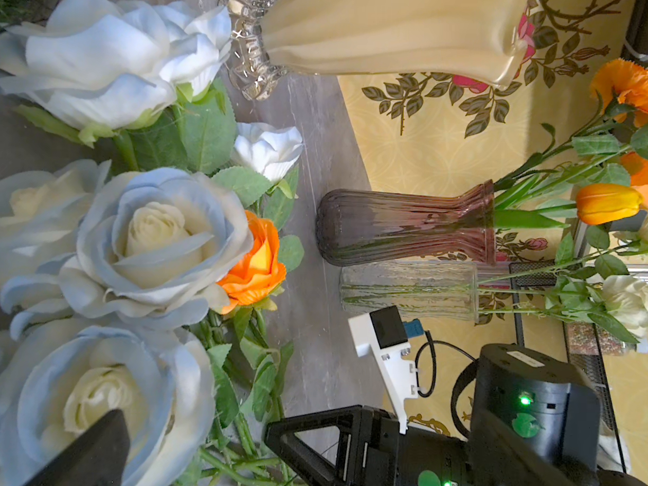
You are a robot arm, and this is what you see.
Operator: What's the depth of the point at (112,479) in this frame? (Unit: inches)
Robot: Somewhere near 3.5 in.
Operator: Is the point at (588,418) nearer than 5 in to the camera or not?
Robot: No
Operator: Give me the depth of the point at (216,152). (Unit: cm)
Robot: Approximately 24.3 cm.
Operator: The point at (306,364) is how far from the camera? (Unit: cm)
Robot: Close to 45.5 cm.
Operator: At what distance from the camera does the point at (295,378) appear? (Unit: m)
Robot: About 0.428 m.
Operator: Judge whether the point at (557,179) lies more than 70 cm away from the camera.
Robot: No
